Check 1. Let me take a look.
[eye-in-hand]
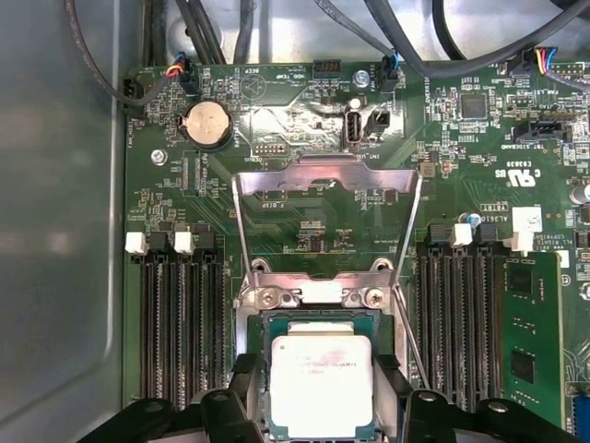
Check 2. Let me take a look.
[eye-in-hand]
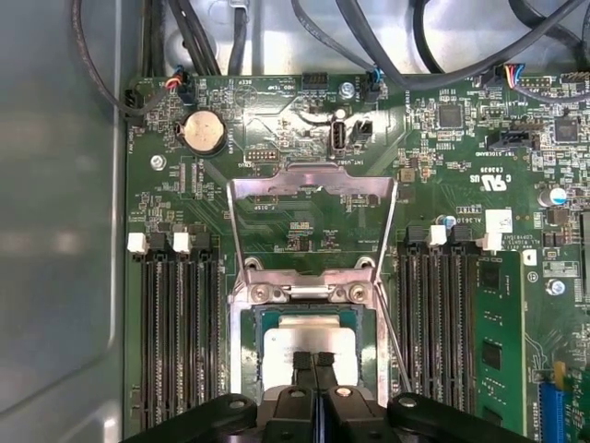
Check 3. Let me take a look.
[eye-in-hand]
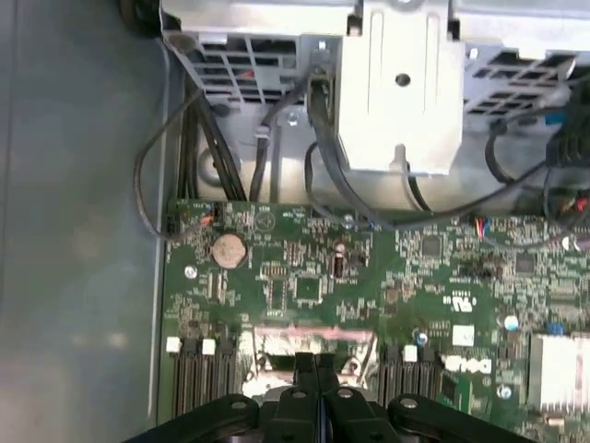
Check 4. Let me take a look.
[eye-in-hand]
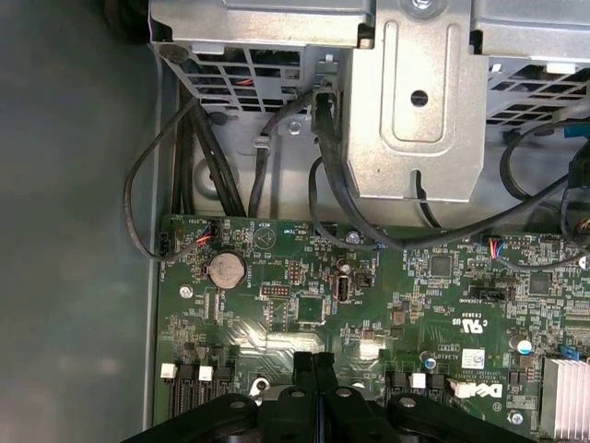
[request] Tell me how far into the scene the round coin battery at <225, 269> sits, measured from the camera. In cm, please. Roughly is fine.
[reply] The depth is 20 centimetres.
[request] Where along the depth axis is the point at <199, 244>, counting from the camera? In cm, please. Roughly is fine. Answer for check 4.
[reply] Looks like 19 centimetres.
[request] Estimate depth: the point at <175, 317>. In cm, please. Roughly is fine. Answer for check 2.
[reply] Roughly 18 centimetres.
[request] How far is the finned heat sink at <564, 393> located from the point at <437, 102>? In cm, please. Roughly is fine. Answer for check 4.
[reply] They're about 18 centimetres apart.
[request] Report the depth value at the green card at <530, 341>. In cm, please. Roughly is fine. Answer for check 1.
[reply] Estimated at 14 centimetres.
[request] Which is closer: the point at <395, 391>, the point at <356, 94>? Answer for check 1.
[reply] Should be the point at <395, 391>.
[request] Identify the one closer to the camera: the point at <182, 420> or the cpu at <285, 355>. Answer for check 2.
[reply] The point at <182, 420> is closer.
